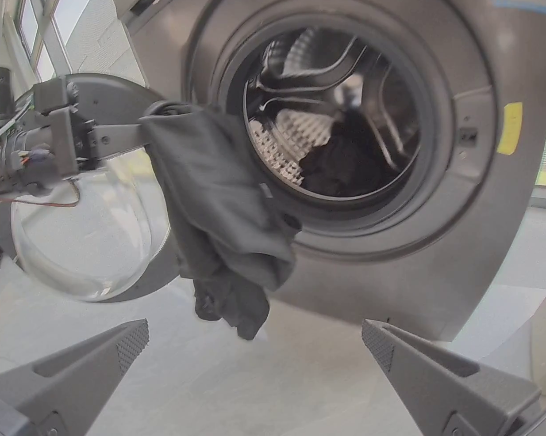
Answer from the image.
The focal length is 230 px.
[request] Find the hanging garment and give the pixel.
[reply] column 218, row 207
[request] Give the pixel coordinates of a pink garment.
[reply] I can't see the pink garment here.
